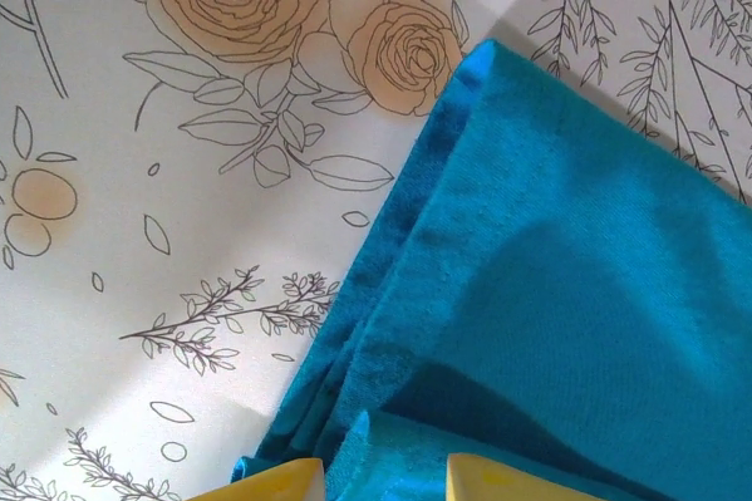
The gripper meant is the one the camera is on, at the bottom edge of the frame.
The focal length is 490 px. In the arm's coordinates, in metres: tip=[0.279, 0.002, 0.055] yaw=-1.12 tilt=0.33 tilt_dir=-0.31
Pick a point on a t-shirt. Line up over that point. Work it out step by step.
T-shirt: at (574, 289)
Going straight down, the gripper lands at: (372, 448)
Offset right in the image ~ 0.060 m
Offset up in the image ~ 0.028 m
Image right, in the arm's axes = (cos(yaw), sin(yaw)) = (cos(-1.12), sin(-1.12)) = (0.436, -0.900)
Image up, in the arm's axes = (-sin(yaw), cos(yaw)) = (0.900, 0.436)
Move = offset right * image right + offset up * image up = 0.060 * (0.436, -0.900) + 0.028 * (0.900, 0.436) = (0.051, -0.042) m
Goal = tip + move = (0.279, 0.002) + (0.051, -0.042) = (0.330, -0.040) m
Length of the move = sqrt(0.051**2 + (-0.042)**2) = 0.066 m
Lined up already (within 0.02 m)? 0.066 >= 0.02, so no
